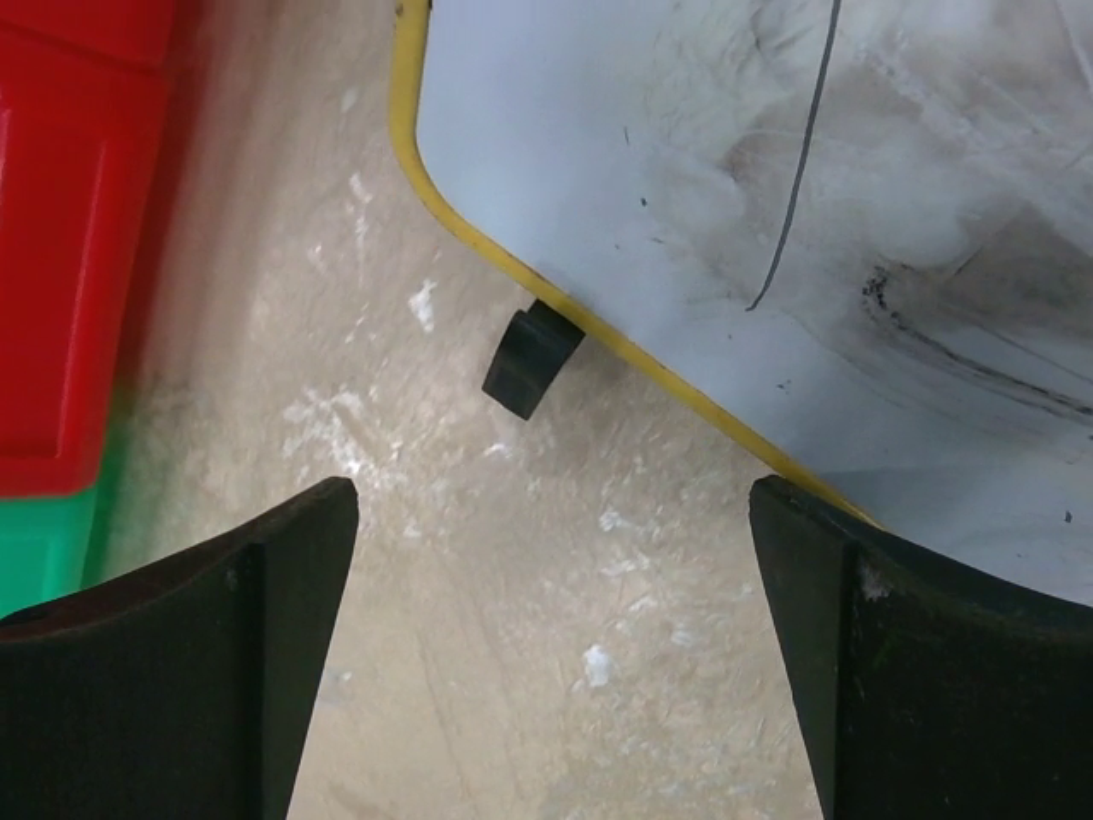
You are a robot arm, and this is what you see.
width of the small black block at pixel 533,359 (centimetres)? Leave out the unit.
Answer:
1.5
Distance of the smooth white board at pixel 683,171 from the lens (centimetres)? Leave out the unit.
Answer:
14.0
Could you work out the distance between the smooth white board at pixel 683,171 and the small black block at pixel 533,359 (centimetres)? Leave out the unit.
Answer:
5.3
